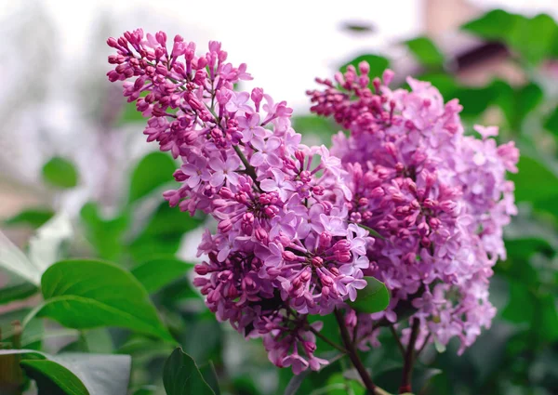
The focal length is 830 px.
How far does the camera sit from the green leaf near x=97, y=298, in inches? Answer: 14.1 inches.
